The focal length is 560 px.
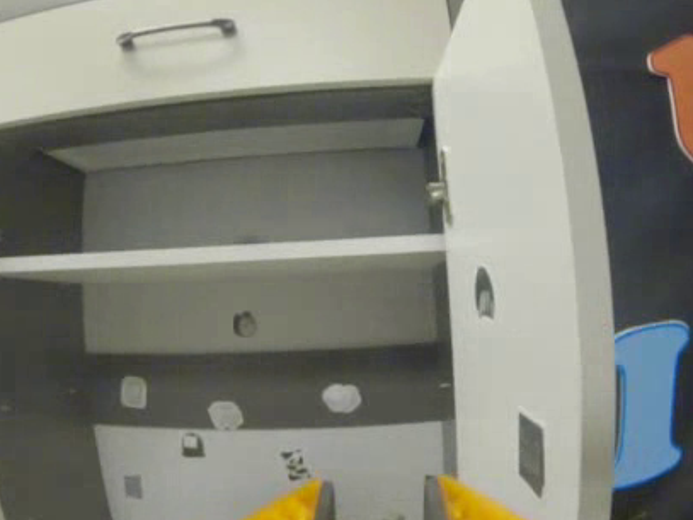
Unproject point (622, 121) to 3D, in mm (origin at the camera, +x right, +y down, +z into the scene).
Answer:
(411, -234, 721)

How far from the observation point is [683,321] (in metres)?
0.69

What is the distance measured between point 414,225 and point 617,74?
43.6cm

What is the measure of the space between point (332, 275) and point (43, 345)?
1.288 feet

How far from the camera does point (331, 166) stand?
70.6cm

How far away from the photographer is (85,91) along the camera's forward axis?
1.439ft

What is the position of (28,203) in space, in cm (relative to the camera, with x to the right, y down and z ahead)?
(-37.1, -7.3, 55.9)

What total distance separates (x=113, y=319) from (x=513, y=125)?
2.168 feet

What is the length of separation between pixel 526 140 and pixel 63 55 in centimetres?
45.0

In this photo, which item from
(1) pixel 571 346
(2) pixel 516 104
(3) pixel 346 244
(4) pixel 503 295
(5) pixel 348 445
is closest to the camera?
(1) pixel 571 346

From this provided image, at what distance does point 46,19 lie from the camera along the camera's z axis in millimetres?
453

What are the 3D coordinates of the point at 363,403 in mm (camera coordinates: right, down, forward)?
(22, 217, 709)

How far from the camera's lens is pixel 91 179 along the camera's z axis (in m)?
0.71

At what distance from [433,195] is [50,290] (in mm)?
498

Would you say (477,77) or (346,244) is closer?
(477,77)

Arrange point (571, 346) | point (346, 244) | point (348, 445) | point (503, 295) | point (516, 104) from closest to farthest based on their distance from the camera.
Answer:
1. point (571, 346)
2. point (516, 104)
3. point (503, 295)
4. point (346, 244)
5. point (348, 445)

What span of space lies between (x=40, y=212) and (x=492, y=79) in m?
0.55

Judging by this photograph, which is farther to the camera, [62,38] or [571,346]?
[62,38]

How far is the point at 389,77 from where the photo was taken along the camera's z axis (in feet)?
1.41

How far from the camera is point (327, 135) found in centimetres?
57.9

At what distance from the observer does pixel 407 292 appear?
72.3 cm

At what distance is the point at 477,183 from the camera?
0.997ft

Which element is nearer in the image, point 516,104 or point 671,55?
point 516,104
